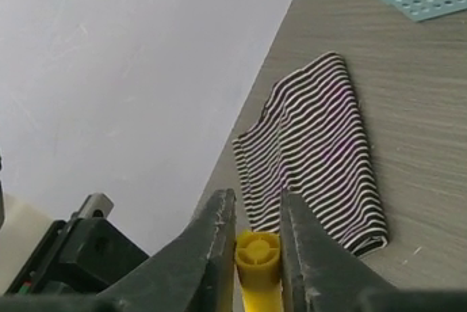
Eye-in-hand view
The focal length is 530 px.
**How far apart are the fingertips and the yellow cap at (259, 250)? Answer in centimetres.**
2.8 centimetres.

